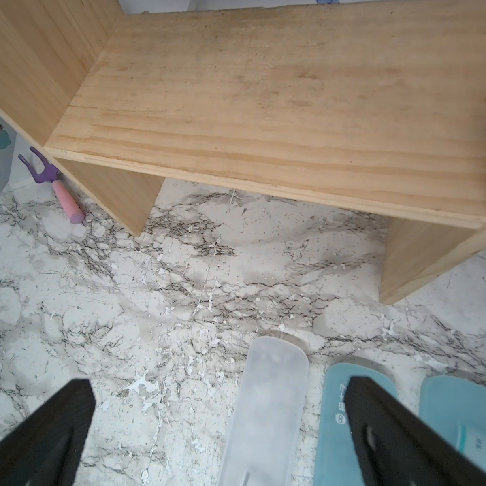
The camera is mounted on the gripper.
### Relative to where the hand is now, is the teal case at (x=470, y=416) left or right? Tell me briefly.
right

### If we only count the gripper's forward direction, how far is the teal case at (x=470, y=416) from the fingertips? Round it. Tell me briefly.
Around 12 centimeters forward.

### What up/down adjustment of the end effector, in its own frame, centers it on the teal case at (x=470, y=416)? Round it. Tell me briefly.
Go 19 centimeters down.

